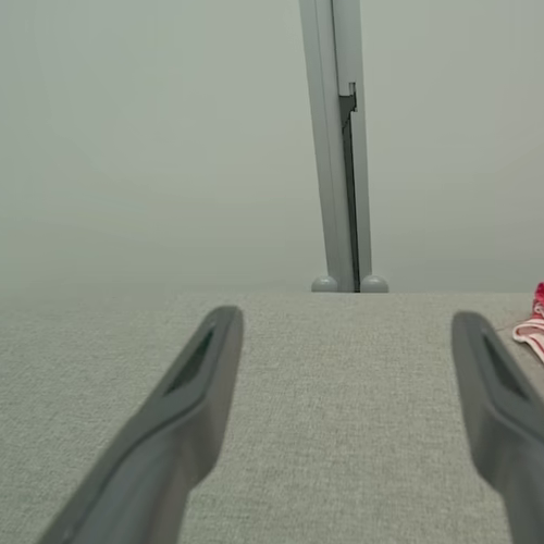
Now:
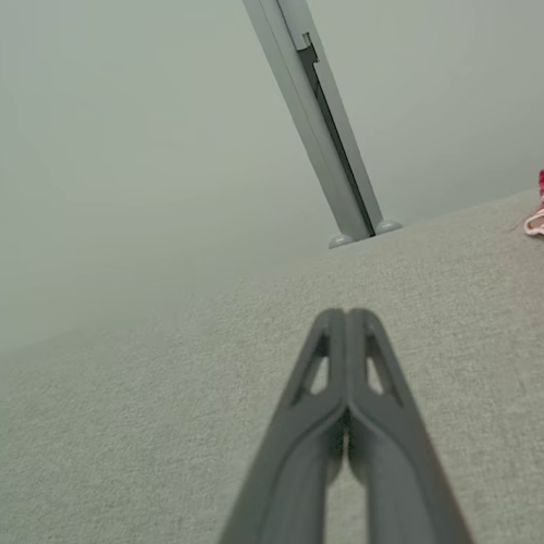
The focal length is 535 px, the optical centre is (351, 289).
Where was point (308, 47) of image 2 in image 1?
[351, 95]
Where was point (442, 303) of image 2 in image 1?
[421, 383]
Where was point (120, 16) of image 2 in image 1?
[182, 10]
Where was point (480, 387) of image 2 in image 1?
[442, 480]
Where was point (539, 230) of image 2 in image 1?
[525, 338]
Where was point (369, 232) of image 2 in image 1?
[355, 281]
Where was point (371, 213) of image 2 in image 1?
[362, 264]
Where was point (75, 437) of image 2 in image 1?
[22, 414]
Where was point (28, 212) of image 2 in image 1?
[29, 163]
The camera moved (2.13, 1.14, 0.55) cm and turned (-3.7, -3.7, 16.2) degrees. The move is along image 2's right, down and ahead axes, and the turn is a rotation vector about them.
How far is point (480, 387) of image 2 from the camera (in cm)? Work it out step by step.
Same point in image 1: (442, 480)
Lens distortion: small
Without the rotation = (442, 480) rotated by (3.7, 3.7, -16.2) degrees = (520, 408)
Shift in x = 520 - 480 = 40 px
Pixels from centre = 520 - 351 = 169 px
Depth = (focal length * move right - pixels from centre * move ahead) / shift = (535 * 2.13 - 169 * 0.55) / 40 = (1139.55 - 92.95) / 40 = 1046.6 / 40 = 26.2 cm
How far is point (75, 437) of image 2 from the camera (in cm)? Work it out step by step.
Same point in image 1: (22, 414)
Lens distortion: small
Without the rotation = (22, 414) rotated by (3.7, 3.7, -16.2) degrees = (113, 452)
Shift in x = 113 - 75 = 38 px
Pixels from centre = 113 - 351 = -238 px
Depth = (focal length * move right - pixels from centre * move ahead) / shift = (535 * 2.13 - (-238) * 0.55) / 38 = (1139.55 - (-130.9)) / 38 = 1270.45 / 38 = 33.4 cm
